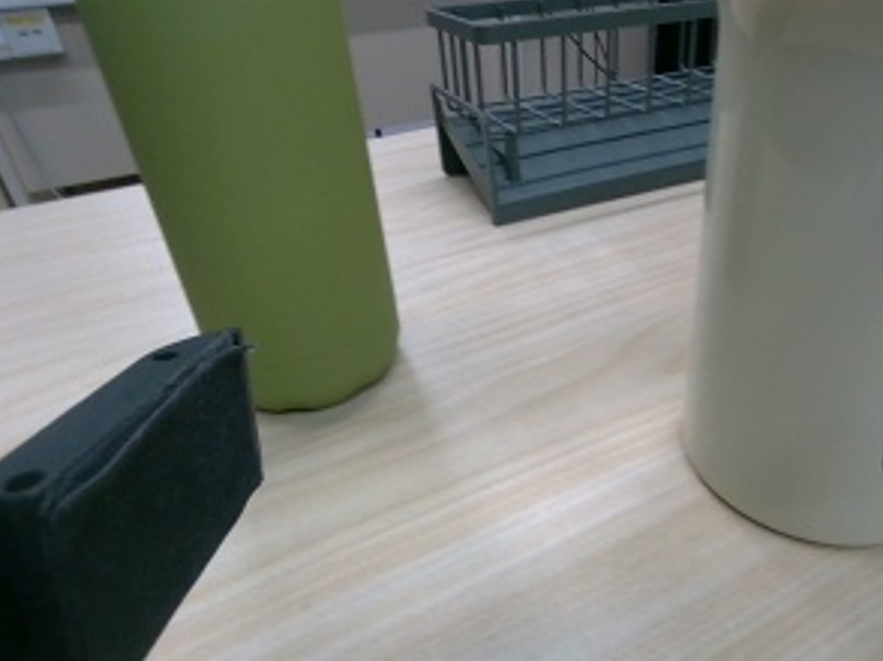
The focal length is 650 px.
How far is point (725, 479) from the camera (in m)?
0.183
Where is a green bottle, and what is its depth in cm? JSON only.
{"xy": [211, 16], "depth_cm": 16.4}
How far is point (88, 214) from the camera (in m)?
0.413
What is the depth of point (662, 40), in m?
1.599
